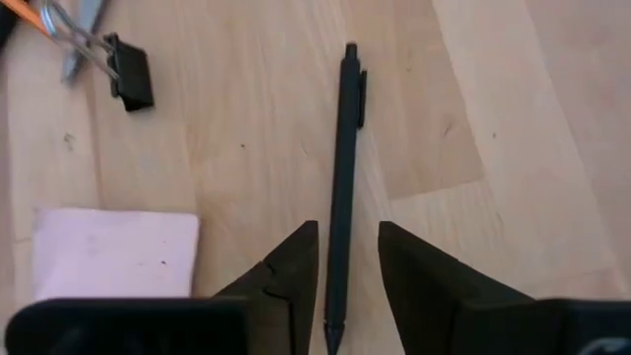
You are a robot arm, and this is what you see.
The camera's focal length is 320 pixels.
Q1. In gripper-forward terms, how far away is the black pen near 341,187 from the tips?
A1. ~41 mm

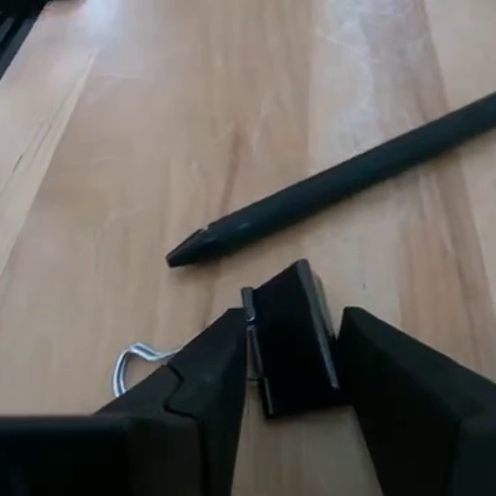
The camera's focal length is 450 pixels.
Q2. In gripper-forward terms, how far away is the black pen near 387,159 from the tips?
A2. ~14 mm

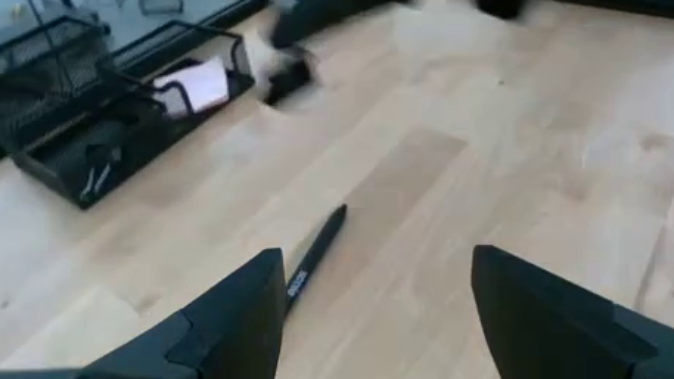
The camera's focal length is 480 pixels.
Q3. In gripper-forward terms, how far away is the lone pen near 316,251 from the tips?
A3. ~177 mm

